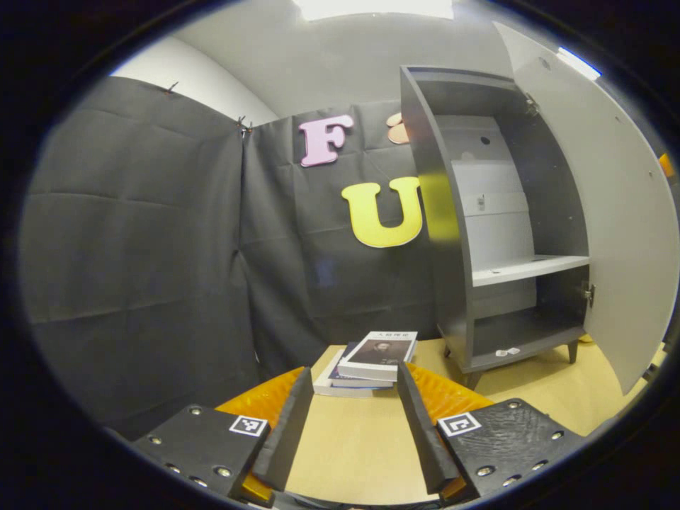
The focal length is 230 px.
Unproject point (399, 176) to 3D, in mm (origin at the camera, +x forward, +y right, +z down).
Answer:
(923, 258, -395)

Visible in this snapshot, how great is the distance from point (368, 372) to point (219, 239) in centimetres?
79.3

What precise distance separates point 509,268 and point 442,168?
1.061ft

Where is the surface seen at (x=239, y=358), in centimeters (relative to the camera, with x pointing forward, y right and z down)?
(78.9, -42.5, 48.3)

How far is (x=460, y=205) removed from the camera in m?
0.372

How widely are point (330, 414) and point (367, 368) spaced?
0.576ft

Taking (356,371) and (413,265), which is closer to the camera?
(356,371)

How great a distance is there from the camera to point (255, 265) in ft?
3.205

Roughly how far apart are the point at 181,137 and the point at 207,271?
66.3 cm

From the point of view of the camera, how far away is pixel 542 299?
51.6cm

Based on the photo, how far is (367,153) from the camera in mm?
954

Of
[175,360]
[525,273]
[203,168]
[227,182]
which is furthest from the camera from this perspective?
[227,182]

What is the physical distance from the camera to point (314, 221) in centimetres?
97.5

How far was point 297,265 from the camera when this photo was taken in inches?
38.46

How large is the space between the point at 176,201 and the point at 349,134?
85.2 cm

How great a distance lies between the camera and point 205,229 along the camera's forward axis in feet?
2.581

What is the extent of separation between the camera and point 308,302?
982 millimetres

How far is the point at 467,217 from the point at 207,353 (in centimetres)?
105.5

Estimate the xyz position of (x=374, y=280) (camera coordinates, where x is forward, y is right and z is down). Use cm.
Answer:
(92.2, 14.2, 12.2)

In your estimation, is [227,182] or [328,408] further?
[227,182]

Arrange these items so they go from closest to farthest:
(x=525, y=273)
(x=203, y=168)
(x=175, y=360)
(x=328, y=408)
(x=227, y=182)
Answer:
(x=525, y=273) → (x=328, y=408) → (x=175, y=360) → (x=203, y=168) → (x=227, y=182)

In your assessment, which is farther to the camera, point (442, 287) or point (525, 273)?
point (442, 287)

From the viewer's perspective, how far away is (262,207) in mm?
978
